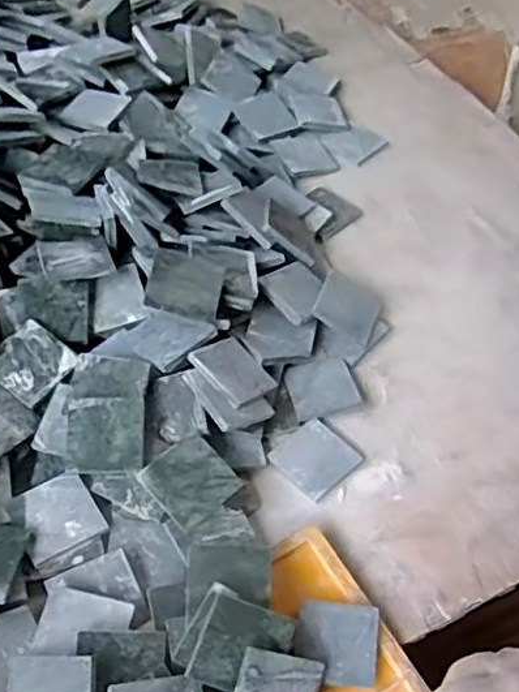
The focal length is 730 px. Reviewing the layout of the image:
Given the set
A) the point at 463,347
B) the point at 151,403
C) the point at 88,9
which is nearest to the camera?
the point at 151,403

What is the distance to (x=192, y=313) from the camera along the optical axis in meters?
0.51

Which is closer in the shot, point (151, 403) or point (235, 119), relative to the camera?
point (151, 403)

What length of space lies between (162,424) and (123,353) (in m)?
0.06

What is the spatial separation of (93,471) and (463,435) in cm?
25.7

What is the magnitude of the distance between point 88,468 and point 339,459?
0.548 ft

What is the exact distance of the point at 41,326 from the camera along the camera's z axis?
0.53 meters

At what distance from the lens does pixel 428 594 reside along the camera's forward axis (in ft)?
1.44

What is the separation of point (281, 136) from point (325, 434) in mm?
321

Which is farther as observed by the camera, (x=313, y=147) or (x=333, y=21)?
(x=333, y=21)

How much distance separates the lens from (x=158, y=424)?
0.50 meters

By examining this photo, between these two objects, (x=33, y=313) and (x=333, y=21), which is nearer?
(x=33, y=313)

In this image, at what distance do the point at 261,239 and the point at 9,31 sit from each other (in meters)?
0.36

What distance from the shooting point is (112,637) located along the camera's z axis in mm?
400

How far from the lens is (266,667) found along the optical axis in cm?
38.1

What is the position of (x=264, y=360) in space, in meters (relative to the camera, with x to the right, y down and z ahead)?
(0.004, 0.012, 0.527)

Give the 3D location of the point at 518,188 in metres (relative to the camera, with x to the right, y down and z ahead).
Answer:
(0.239, -0.142, 0.688)

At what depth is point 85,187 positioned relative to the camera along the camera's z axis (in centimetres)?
58.9

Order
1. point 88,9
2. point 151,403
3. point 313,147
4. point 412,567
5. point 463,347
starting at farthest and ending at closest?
1. point 88,9
2. point 313,147
3. point 463,347
4. point 151,403
5. point 412,567

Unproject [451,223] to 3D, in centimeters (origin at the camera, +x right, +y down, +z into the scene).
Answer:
(17.1, -10.6, 66.0)

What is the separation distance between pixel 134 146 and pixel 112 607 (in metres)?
0.37

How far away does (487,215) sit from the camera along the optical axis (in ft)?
2.19

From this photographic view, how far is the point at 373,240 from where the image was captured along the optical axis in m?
0.64
